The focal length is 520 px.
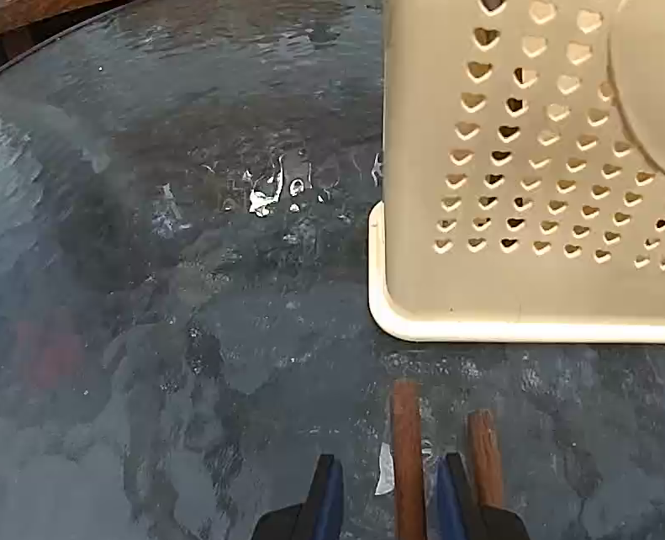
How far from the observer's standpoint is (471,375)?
0.483ft

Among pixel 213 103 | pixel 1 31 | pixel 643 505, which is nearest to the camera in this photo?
pixel 643 505

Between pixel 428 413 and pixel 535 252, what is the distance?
0.054m

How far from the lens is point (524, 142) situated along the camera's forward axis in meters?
0.100

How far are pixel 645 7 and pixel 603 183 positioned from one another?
0.046 meters

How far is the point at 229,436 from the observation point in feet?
0.449

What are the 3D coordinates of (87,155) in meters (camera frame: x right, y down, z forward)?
(-0.123, -0.060, 0.235)

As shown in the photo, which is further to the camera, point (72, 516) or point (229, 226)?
point (229, 226)

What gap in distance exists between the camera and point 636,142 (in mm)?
95

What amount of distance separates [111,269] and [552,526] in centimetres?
17.0

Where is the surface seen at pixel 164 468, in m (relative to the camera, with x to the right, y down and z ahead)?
(-0.048, 0.053, 0.131)

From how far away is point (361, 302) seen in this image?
6.56 inches

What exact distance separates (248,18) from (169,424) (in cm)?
31.0

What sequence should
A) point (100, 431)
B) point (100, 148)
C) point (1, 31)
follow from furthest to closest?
1. point (1, 31)
2. point (100, 148)
3. point (100, 431)

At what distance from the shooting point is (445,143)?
4.04 inches

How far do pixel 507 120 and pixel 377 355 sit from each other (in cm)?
8.3

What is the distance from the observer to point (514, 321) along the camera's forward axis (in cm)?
15.0

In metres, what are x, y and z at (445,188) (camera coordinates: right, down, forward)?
(0.025, -0.018, 0.112)

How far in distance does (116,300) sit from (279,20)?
25.6 cm

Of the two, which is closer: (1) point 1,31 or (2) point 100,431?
(2) point 100,431

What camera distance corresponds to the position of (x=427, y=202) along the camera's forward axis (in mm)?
117

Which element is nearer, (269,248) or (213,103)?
(269,248)

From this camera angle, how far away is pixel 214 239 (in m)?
0.189
